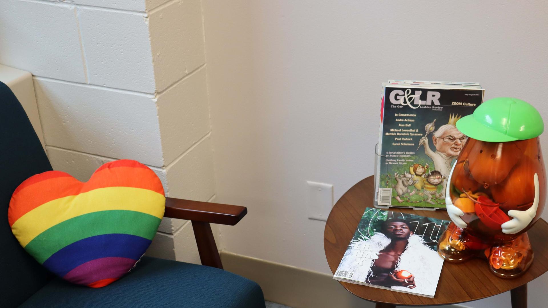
How much is the width of the red plastic piece inside container near (490, 213) in meters? Just the number. 0.05
How much is the width of the white light switch plate near (319, 200) in meters? Just the number. 0.07
How much is the width of the magazine with shirtless man on cover near (394, 252) in meters? Just the number. 0.20
which is bigger between the red plastic piece inside container near (490, 213) and the white light switch plate near (319, 200) white light switch plate
I'm curious how long the green plastic hat near (502, 121) is. Use meters. Just the number. 0.17
Please tell me the depth of the rainbow heart pillow near (89, 221) as seen from the camera. Use meters. Just the number. 1.77
Tell me how long the rainbow heart pillow near (89, 221) is, end to end. Use meters. Just the number. 0.37
distance camera the magazine with shirtless man on cover near (394, 252)
Use meters. Just the number. 1.58
